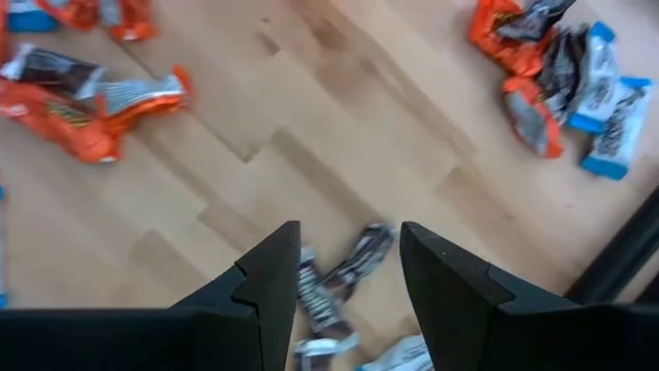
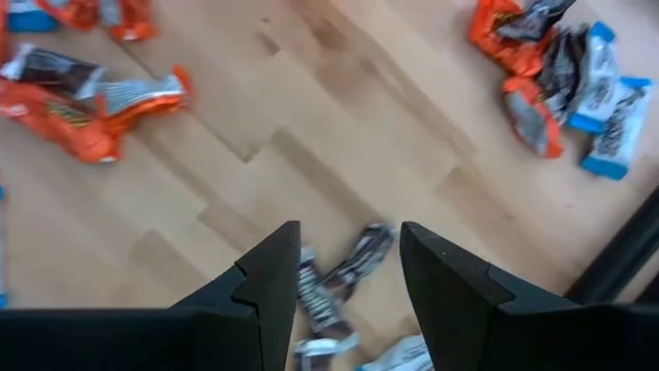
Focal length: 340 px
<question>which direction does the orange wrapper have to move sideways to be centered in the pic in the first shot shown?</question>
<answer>right</answer>
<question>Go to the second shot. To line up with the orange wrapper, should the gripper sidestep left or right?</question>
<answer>left</answer>
